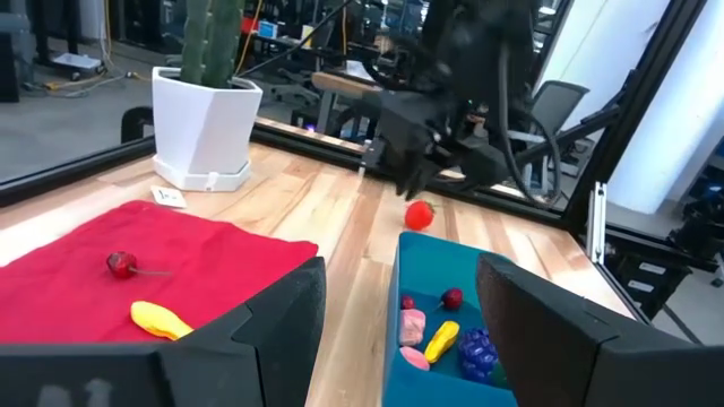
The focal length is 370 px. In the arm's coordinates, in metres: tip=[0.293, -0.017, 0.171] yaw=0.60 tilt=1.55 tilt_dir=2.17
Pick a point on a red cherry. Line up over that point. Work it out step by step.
Red cherry: at (408, 303)
Going straight down, the gripper lands: below the image
Offset right in the image ≈ 0.072 m
Offset up in the image ≈ 0.206 m
Image right, in the arm's axes = (cos(yaw), sin(yaw)) = (cos(0.60), sin(0.60)) = (0.825, 0.565)
Image up, in the arm's axes = (-sin(yaw), cos(yaw)) = (-0.565, 0.825)
Move = offset right × image right + offset up × image up = 0.072 × (0.825, 0.565) + 0.206 × (-0.565, 0.825) = (-0.057, 0.211) m
Goal = tip + move = (0.293, -0.017) + (-0.057, 0.211) = (0.236, 0.194) m
Distance to move = √((-0.057)² + 0.211²) = 0.219 m
Lined up before moving (within 0.02 m)? 0.219 ≥ 0.02, so no
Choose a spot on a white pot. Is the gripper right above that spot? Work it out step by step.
White pot: at (205, 117)
Going straight down, the gripper lands: below the image
Offset right in the image ≈ -0.203 m
Offset up in the image ≈ 0.367 m
Image right, in the arm's axes = (cos(yaw), sin(yaw)) = (cos(0.60), sin(0.60)) = (0.825, 0.565)
Image up, in the arm's axes = (-sin(yaw), cos(yaw)) = (-0.565, 0.825)
Move = offset right × image right + offset up × image up = -0.203 × (0.825, 0.565) + 0.367 × (-0.565, 0.825) = (-0.375, 0.188) m
Goal = tip + move = (0.293, -0.017) + (-0.375, 0.188) = (-0.082, 0.171) m
Distance to move = √((-0.375)² + 0.188²) = 0.419 m
Lined up (within 0.02 m)? 0.419 ≥ 0.02, so no
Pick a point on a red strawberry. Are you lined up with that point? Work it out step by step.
Red strawberry: at (421, 213)
Going straight down, the gripper lands: below the image
Offset right in the image ≈ 0.106 m
Offset up in the image ≈ 0.408 m
Image right, in the arm's axes = (cos(yaw), sin(yaw)) = (cos(0.60), sin(0.60)) = (0.825, 0.565)
Image up, in the arm's axes = (-sin(yaw), cos(yaw)) = (-0.565, 0.825)
Move = offset right × image right + offset up × image up = 0.106 × (0.825, 0.565) + 0.408 × (-0.565, 0.825) = (-0.143, 0.396) m
Goal = tip + move = (0.293, -0.017) + (-0.143, 0.396) = (0.150, 0.379) m
Distance to move = √((-0.143)² + 0.396²) = 0.421 m
Lined up (within 0.02 m)? 0.421 ≥ 0.02, so no
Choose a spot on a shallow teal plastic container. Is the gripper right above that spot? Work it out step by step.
Shallow teal plastic container: at (436, 261)
Going straight down, the gripper lands: below the image
Offset right in the image ≈ 0.102 m
Offset up in the image ≈ 0.260 m
Image right, in the arm's axes = (cos(yaw), sin(yaw)) = (cos(0.60), sin(0.60)) = (0.825, 0.565)
Image up, in the arm's axes = (-sin(yaw), cos(yaw)) = (-0.565, 0.825)
Move = offset right × image right + offset up × image up = 0.102 × (0.825, 0.565) + 0.260 × (-0.565, 0.825) = (-0.063, 0.272) m
Goal = tip + move = (0.293, -0.017) + (-0.063, 0.272) = (0.230, 0.255) m
Distance to move = √((-0.063)² + 0.272²) = 0.279 m
Lined up (within 0.02 m)? 0.279 ≥ 0.02, so no
